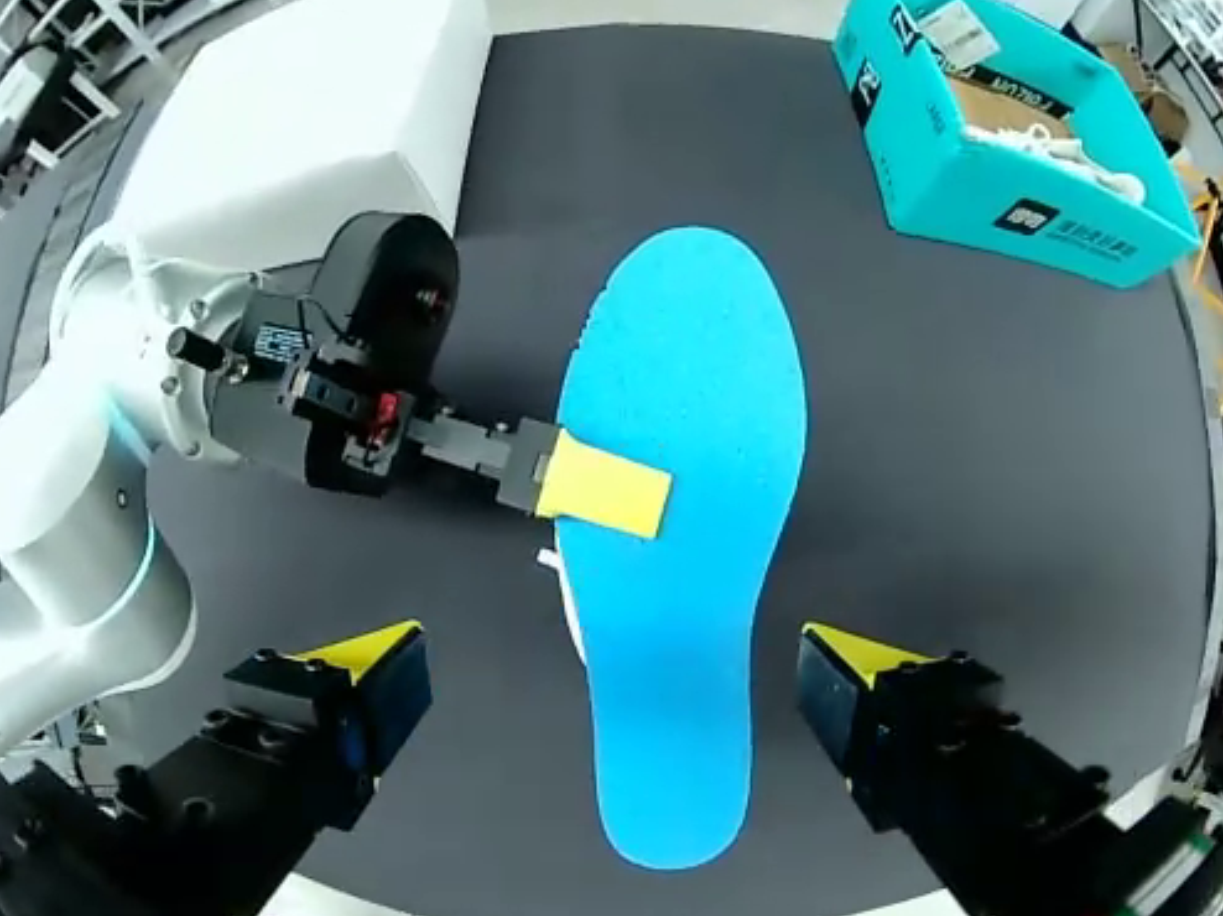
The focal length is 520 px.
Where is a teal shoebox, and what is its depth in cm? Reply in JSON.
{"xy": [1001, 110], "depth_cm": 43.4}
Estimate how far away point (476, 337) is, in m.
0.42
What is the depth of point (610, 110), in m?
0.45
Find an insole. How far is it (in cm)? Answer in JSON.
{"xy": [701, 479], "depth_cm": 15.8}
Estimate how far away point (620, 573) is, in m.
0.16
